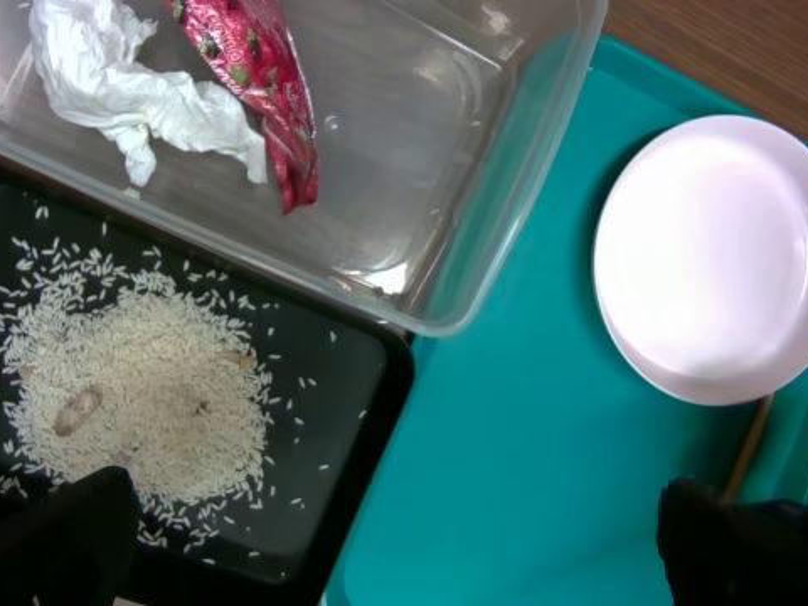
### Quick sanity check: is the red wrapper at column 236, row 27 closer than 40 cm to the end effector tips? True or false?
True.

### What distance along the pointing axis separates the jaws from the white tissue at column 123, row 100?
21.7 cm.

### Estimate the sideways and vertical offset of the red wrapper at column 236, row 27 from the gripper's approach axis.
Left by 8.6 cm and up by 7.7 cm.

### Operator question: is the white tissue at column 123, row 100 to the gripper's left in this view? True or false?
True.

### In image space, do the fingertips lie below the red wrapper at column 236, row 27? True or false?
True.

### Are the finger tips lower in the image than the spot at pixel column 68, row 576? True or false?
False.

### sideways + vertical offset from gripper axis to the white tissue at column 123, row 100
Left by 13.9 cm and up by 4.5 cm.

